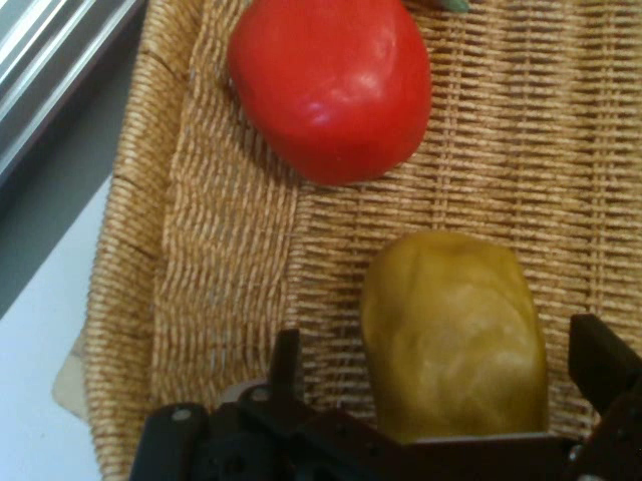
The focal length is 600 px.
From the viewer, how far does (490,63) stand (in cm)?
24.8

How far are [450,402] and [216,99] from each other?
0.138 metres

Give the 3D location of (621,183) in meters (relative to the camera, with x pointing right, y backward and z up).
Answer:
(0.111, -0.227, 0.021)

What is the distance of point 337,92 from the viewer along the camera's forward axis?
0.195 m

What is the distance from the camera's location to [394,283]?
199 millimetres

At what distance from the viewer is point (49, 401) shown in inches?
10.40

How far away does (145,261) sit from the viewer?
20.4 centimetres

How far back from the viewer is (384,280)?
0.203 m

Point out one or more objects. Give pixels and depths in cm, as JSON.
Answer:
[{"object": "basket", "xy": [202, 261], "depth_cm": 22.4}, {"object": "red pepper", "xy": [331, 84], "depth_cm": 19.5}, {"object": "yellow pepper", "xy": [453, 336], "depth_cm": 18.4}]

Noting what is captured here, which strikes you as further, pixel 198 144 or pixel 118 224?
pixel 198 144

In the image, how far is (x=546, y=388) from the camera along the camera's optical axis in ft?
0.601

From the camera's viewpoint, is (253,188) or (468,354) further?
(253,188)

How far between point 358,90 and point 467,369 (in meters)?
0.093

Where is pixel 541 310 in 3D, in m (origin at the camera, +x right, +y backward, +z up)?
(0.080, -0.223, -0.026)

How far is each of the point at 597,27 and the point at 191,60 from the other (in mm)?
160

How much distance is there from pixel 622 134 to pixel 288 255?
135 millimetres

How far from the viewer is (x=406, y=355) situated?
0.188 metres
